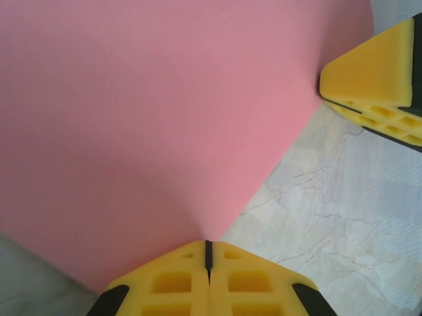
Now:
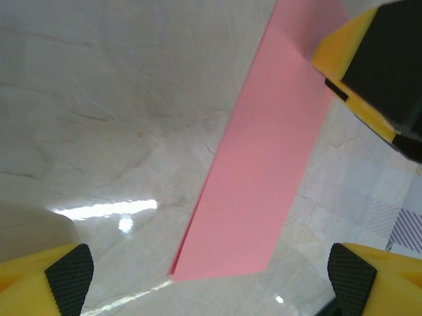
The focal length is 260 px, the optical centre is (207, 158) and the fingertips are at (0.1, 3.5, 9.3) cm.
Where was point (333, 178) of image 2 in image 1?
[365, 177]
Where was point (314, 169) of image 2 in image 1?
[331, 172]
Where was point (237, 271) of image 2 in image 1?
out of view
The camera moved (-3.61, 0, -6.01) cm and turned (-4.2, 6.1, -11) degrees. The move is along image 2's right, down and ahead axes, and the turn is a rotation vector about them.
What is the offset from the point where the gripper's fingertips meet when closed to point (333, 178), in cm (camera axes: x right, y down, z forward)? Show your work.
Match in image 1: (365, 177)
Lens distortion: small
Corrected for the turn = (365, 177) rotated by (4.2, -6.1, 11) degrees = (324, 183)
Shift in x = 324 - 333 = -9 px, too small to triangulate
Depth ≈ 24.9 cm
Right of the camera = (x - centre x) * depth / focal length = (333 - 207) * 24.9 / 260 = 12.1 cm
Down from the camera = (y - centre y) * depth / focal length = (178 - 158) * 24.9 / 260 = 1.9 cm
From the fingertips = (right, down, depth) - fingertips = (12.1, 1.9, 24.9) - (0.1, 3.5, 9.3) = (12.0, -1.6, 15.6) cm
Between the fingers? no
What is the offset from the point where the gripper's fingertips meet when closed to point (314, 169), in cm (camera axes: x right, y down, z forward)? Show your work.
Match in image 1: (331, 172)
Lens distortion: small
Corrected for the turn = (331, 172) rotated by (4.2, -6.1, 11) degrees = (295, 173)
Shift in x = 295 - 314 = -19 px
Pixels from centre = 295 - 207 = 88 px
Depth = (focal length * move right - pixels from centre * move ahead) / shift = (260 * (-3.61) - 88 * (-6.01)) / (-19) = (-938.6 - (-528.88)) / (-19) = -409.72 / (-19) = 21.6 cm
Right of the camera = (x - centre x) * depth / focal length = (314 - 207) * 21.6 / 260 = 8.9 cm
Down from the camera = (y - centre y) * depth / focal length = (169 - 158) * 21.6 / 260 = 0.9 cm
From the fingertips = (right, down, depth) - fingertips = (8.9, 0.9, 21.6) - (0.1, 3.5, 9.3) = (8.8, -2.6, 12.3) cm
Between the fingers? no
